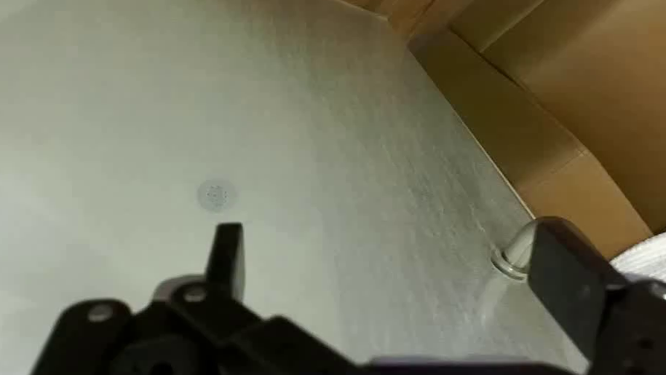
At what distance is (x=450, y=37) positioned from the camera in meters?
1.110

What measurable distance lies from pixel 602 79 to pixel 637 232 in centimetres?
27.3

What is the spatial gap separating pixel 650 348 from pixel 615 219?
71.3cm

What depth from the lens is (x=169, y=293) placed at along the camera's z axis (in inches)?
4.45

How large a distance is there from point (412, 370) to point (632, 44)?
925 millimetres

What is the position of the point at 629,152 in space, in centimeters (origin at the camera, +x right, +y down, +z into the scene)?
(50.5, -6.0, 96.1)

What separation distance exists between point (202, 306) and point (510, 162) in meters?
0.696

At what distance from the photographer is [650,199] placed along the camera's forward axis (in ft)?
3.324

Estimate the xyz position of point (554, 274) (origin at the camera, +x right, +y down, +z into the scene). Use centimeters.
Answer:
(6.1, 2.4, 15.4)

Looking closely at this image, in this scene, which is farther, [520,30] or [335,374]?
[520,30]

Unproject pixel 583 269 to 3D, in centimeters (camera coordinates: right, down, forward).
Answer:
(6.2, 2.1, 13.9)

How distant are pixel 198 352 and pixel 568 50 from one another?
35.10 inches

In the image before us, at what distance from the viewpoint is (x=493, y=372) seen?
0.322 feet

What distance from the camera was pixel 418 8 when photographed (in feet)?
3.918

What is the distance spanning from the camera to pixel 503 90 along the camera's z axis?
0.867 metres

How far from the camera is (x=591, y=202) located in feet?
2.358

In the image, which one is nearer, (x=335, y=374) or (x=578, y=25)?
(x=335, y=374)

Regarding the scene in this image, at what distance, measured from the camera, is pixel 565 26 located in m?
0.880

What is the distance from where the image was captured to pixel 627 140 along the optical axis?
0.948 m
